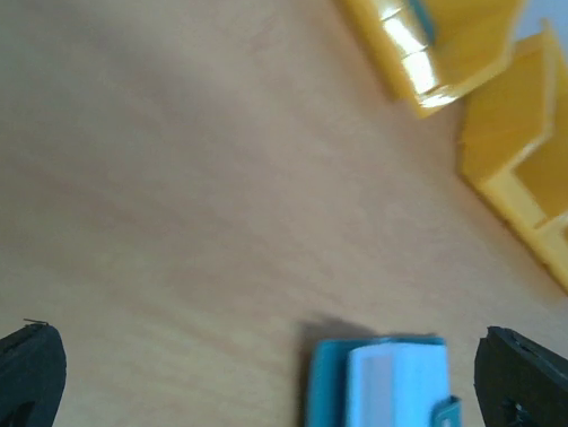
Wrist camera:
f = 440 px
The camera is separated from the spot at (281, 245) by 244 mm.
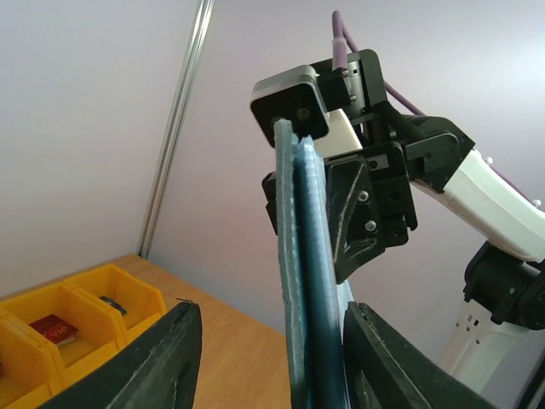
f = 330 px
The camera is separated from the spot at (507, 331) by 401 mm.
